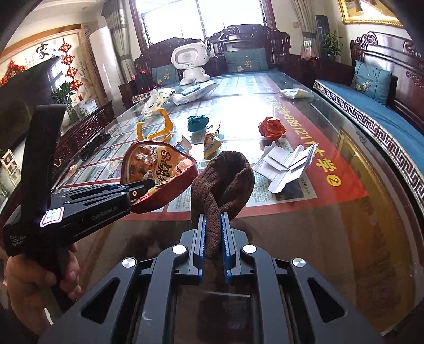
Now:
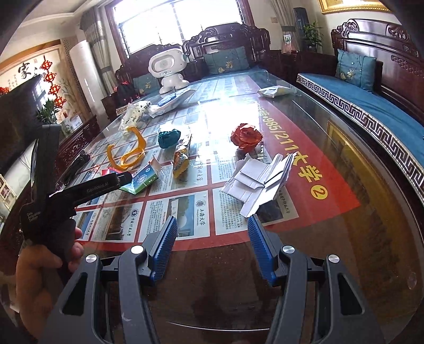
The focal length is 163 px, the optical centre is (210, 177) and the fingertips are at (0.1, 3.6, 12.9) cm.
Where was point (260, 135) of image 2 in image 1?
[283, 128]
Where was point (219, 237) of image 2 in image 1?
[249, 208]
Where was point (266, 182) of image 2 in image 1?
[290, 166]
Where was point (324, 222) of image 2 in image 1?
[338, 204]
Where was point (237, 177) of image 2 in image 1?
[266, 159]
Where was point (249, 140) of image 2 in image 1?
[275, 131]
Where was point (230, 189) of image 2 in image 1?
[259, 168]
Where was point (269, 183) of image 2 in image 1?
[293, 167]
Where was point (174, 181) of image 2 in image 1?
[204, 160]
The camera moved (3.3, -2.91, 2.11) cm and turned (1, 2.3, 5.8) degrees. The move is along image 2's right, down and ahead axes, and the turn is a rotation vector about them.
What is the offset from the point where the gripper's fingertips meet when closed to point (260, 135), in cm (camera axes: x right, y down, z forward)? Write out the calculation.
Same point in image 1: (283, 128)
Lens distortion: too large to triangulate
Depth by eye: about 26.1 cm
Right of the camera: about 8.3 cm
Down from the camera: about -7.2 cm
Offset = (right, down, depth) - fingertips = (8.3, -7.2, 26.1) - (0.1, 3.6, 12.9) = (8.2, -10.8, 13.2) cm
Would the fingertips close on that exact spot? no
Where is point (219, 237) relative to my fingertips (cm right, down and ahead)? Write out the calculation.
Same point in image 1: (249, 208)
Lens distortion: small
Without the rotation = (249, 208) rotated by (-1, -2.3, -5.8) degrees = (245, 207)
Parallax in y = 207 - 237 = -30 px
Pixels from centre = 207 - 177 = 30 px
Depth = (focal length * move down - pixels from centre * move ahead) / parallax = (163 * (-2.91) - 30 * 2.11) / (-30) = (-474.33 - 63.3) / (-30) = -537.63 / (-30) = 17.9 cm
Right of the camera: about 1.0 cm
Down from the camera: about 6.9 cm
Offset = (right, down, depth) - fingertips = (1.0, 6.9, 17.9) - (0.1, 3.6, 12.9) = (0.9, 3.3, 5.0) cm
Would the fingertips close on that exact spot? no
